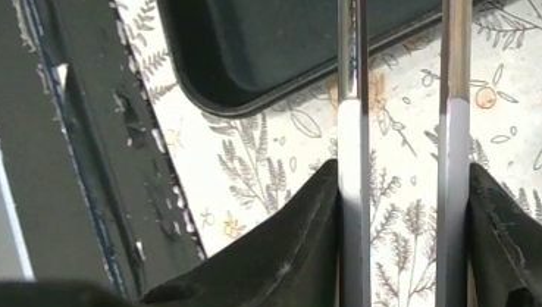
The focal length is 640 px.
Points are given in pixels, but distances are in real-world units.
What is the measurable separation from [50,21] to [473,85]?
282 mm

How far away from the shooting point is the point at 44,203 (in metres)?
0.417

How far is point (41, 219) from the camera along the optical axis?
1.372 ft

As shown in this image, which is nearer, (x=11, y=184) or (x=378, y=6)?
(x=378, y=6)

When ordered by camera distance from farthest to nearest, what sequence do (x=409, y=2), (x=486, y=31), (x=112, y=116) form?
(x=112, y=116) → (x=409, y=2) → (x=486, y=31)

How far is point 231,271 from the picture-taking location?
8.7cm

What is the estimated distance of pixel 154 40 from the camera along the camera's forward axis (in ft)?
1.232

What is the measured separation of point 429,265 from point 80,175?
22.1cm

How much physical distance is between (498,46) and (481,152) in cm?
4.6

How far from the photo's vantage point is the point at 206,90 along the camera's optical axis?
327 mm

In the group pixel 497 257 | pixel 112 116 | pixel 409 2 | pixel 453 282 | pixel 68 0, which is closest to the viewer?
pixel 497 257

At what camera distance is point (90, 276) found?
15.43 inches

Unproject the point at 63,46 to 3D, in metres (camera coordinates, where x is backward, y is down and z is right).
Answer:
(-0.420, -0.067, -0.124)

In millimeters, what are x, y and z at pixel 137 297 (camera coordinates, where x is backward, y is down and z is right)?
(-375, 77, -69)

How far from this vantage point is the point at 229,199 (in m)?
0.340

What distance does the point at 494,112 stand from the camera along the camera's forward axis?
0.258 metres

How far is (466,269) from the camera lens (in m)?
0.113

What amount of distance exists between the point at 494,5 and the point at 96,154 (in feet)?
0.808

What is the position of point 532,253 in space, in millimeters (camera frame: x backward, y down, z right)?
(-85, 14, 37)

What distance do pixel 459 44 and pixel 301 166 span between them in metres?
0.202

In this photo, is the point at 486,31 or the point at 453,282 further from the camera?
the point at 486,31

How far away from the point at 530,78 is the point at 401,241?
0.092 meters

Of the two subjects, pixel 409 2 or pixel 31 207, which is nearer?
pixel 409 2
